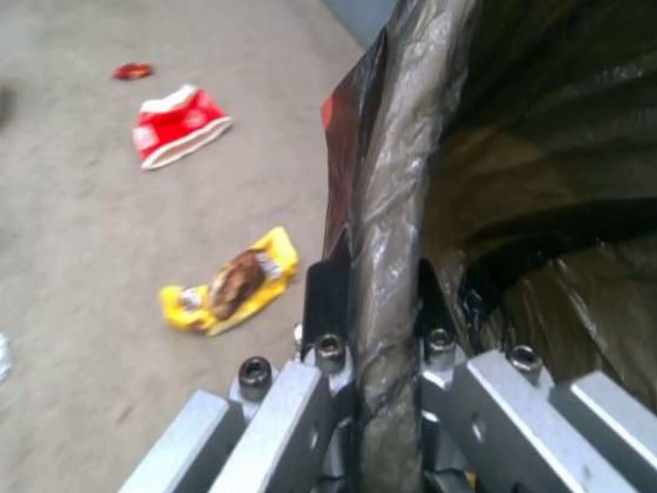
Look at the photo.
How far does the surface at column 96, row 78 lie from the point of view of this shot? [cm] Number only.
71.9
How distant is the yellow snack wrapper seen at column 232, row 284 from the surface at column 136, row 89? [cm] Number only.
41.5
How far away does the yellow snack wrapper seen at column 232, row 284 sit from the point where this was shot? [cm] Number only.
48.2
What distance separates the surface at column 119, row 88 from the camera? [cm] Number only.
71.3
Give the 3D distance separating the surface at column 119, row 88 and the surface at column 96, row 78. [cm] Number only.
5.0
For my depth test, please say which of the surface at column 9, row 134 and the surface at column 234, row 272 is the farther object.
surface at column 9, row 134
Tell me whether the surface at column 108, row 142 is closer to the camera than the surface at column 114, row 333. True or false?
False
